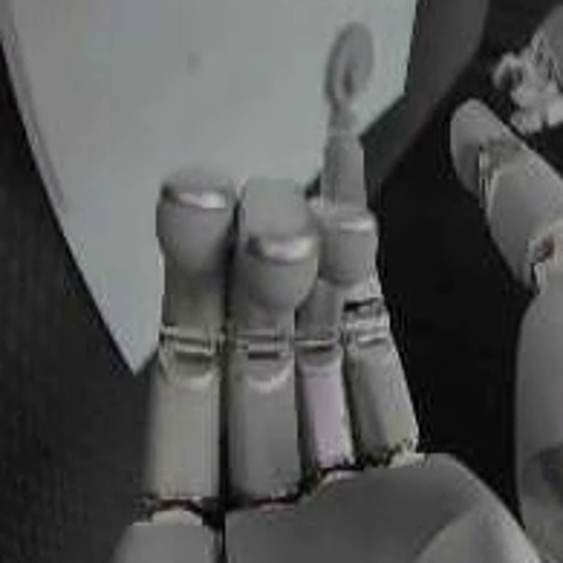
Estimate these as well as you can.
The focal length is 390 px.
The spot at <116, 336> has a depth from the camera of 22.4 cm.
The spot at <267, 137> is at a depth of 26.5 cm.
The spot at <275, 96> sits 25.3 cm from the camera.
Looking through the camera, the spot at <440, 33> is about 45.9 cm away.
Measured from the camera, the farther of the spot at <200, 53> and the spot at <391, 33> is the spot at <391, 33>.
In camera coordinates, the spot at <125, 371> has a depth of 24.0 cm.
The distance from the spot at <116, 336> to the spot at <275, 96> is 15.4 cm.
Measured in 3D, the distance from the spot at <391, 33> to the spot at <440, 33> is 17.9 cm.
